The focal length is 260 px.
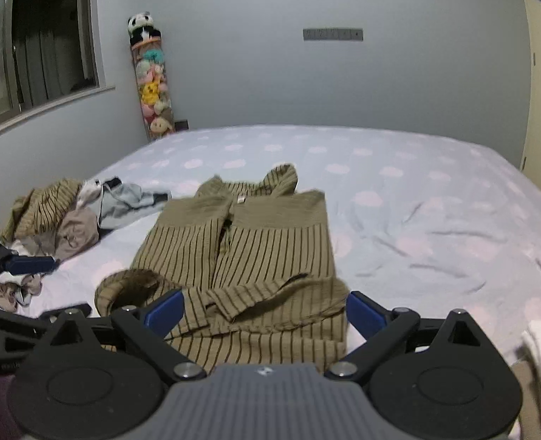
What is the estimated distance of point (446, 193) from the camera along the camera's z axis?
56.8 cm

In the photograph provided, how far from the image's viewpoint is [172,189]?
2.292 feet

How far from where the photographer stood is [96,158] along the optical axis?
5.420 feet

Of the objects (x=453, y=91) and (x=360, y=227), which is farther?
(x=453, y=91)

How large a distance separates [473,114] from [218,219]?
1.884m

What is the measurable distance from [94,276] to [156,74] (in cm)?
202.6

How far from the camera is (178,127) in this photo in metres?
2.123

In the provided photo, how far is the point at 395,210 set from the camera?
0.518 metres

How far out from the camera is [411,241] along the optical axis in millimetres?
428

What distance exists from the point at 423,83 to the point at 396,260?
5.254 ft

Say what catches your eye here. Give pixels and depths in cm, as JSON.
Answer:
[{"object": "wall", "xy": [271, 80], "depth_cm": 167.8}, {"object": "garment", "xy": [257, 261], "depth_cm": 41.1}, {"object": "bedsheet", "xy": [412, 190], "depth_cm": 58.9}]

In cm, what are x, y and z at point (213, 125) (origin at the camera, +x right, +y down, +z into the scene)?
(-46.2, -76.5, 201.6)

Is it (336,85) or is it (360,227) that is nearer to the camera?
(360,227)

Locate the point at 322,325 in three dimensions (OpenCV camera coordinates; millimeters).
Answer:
(61, 122, 288)

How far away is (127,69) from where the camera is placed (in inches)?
68.02

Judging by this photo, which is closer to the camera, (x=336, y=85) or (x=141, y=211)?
(x=141, y=211)

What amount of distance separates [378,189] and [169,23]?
7.127ft

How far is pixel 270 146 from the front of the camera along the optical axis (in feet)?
3.082
